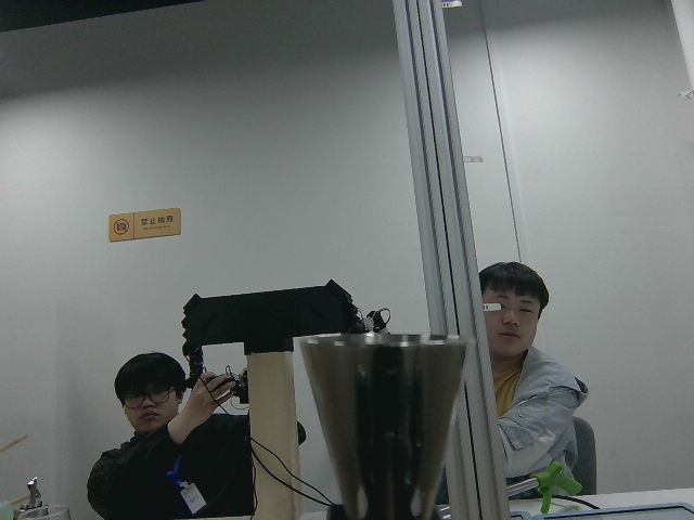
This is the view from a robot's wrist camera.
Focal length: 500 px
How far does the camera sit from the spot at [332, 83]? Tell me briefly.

Roughly 277 cm.

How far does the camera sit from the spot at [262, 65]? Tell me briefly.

Roughly 284 cm.

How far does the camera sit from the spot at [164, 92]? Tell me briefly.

Roughly 286 cm.

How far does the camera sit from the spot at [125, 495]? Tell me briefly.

Roughly 133 cm.

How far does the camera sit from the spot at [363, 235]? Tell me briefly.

Roughly 260 cm.

